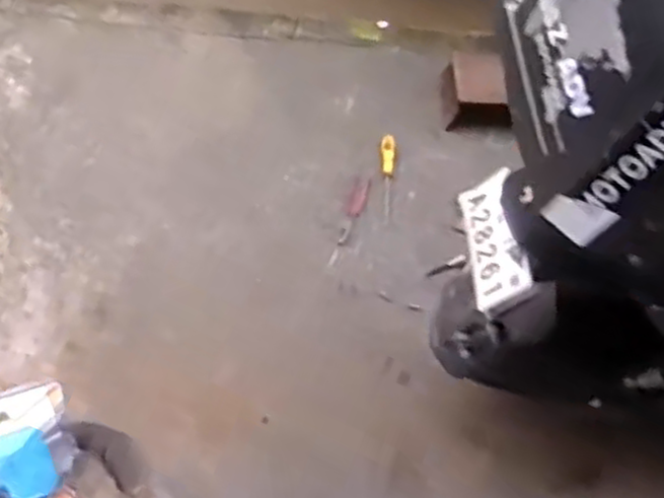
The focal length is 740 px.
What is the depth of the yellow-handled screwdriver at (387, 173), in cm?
179.9
